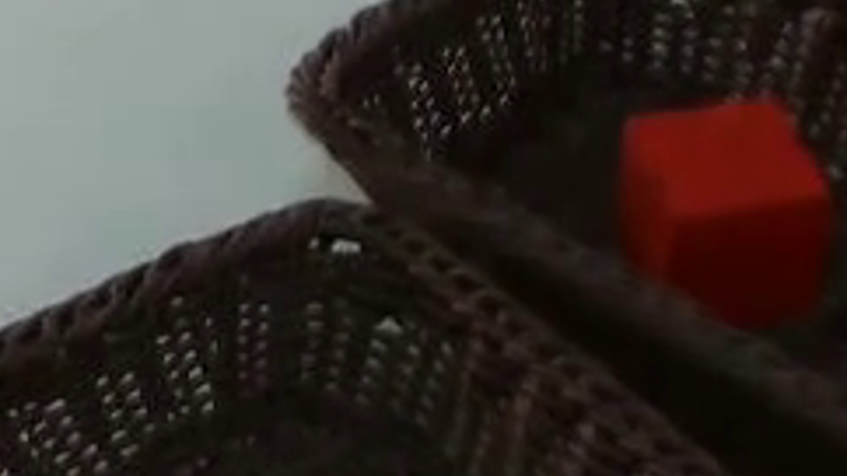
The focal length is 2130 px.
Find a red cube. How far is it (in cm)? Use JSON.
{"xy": [726, 201], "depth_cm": 62.4}
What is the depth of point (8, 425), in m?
0.575
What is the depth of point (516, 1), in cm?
71.8
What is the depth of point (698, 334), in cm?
58.3
